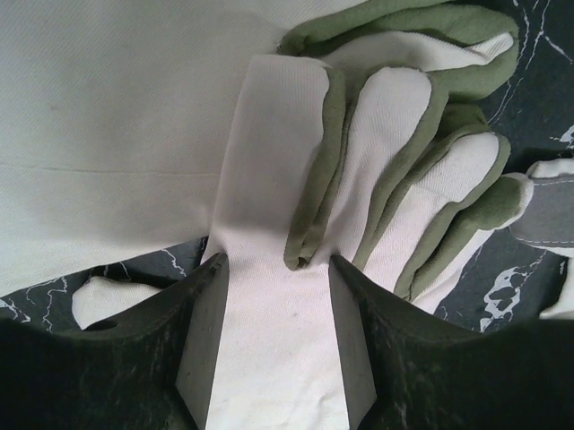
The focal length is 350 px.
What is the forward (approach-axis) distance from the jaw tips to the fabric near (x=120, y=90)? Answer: Around 0.017 meters
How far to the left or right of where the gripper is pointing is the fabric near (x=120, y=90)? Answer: 0.049 meters to the left
